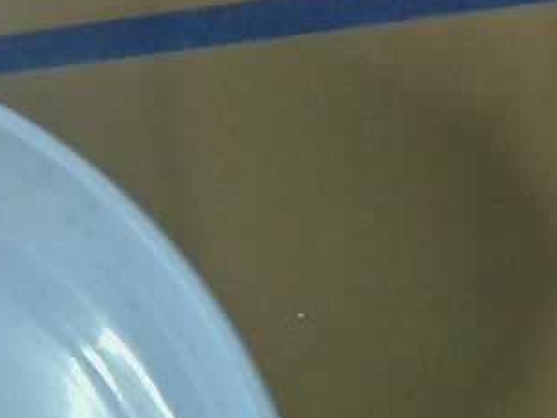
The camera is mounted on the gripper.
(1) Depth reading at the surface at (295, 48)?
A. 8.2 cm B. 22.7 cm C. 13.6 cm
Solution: B.
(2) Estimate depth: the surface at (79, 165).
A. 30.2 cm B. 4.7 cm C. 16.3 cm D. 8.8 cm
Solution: C.
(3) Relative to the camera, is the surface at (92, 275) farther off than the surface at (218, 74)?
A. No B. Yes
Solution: A.
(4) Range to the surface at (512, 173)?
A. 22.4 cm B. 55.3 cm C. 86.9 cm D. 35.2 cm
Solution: A.
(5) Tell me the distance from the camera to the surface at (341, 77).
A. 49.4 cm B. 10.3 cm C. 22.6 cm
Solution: C.
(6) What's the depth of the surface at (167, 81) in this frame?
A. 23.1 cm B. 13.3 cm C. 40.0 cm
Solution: A.
